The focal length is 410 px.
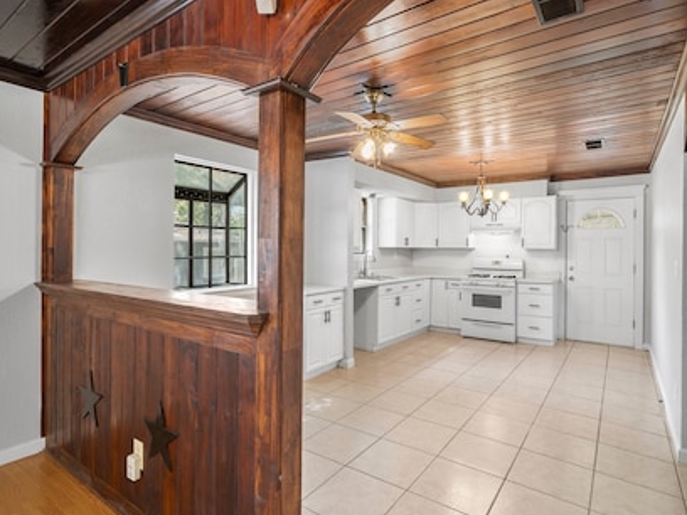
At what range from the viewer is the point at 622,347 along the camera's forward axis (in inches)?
207

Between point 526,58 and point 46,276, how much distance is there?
3255 mm

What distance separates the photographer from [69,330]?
8.25ft

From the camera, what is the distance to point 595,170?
17.7 feet

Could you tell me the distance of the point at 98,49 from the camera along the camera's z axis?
2156 mm

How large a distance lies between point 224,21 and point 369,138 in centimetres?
142

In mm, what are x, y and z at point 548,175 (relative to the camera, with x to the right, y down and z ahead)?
(2945, -1175, 5701)

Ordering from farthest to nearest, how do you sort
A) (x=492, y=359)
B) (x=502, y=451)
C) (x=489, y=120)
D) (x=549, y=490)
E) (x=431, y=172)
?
1. (x=431, y=172)
2. (x=492, y=359)
3. (x=489, y=120)
4. (x=502, y=451)
5. (x=549, y=490)

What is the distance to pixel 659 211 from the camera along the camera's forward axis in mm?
3843

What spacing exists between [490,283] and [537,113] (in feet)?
9.63

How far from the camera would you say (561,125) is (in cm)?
344

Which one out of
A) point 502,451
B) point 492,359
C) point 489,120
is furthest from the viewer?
point 492,359

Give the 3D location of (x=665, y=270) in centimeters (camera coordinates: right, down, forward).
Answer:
(272, 10, 332)

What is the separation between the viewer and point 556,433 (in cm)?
291

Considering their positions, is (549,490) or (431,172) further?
(431,172)

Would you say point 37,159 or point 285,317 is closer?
point 285,317

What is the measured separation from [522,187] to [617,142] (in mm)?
1985

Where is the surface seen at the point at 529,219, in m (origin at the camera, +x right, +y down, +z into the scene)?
(2.69, -0.55, 5.75)

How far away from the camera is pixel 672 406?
9.38 ft

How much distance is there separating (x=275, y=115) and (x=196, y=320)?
86cm

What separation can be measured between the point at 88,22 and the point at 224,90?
81 centimetres

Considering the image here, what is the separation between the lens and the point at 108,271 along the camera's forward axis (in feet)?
9.97

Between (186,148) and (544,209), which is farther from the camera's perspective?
(544,209)
